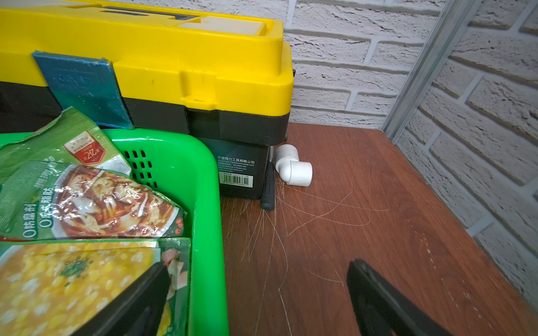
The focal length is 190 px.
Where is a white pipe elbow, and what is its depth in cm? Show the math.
Location: (292, 165)
Edges: (280, 178), (299, 160)
Size in the image = sqrt((299 - 280)^2 + (178 - 160)^2) = 26 px
True size ≈ 3.6 cm
Depth = focal length * true size / size in the image = 190 * 3.6 / 26 = 26.3 cm
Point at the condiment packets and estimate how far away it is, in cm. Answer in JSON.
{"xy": [87, 201], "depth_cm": 16.0}
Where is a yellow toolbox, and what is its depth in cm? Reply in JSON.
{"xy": [162, 66], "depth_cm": 14.2}
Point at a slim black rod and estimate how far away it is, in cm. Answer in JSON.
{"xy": [269, 186], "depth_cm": 26.5}
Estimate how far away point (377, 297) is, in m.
0.080
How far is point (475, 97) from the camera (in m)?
0.301
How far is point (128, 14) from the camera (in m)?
0.178
